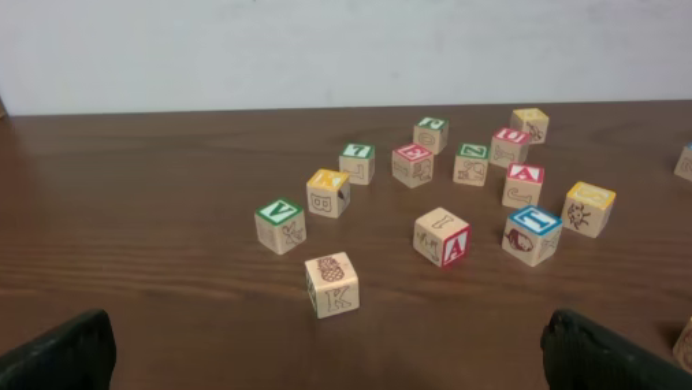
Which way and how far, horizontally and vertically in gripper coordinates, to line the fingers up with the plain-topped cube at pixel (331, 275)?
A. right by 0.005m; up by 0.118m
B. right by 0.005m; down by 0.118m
B.

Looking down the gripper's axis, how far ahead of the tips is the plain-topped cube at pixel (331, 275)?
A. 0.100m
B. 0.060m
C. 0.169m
C.

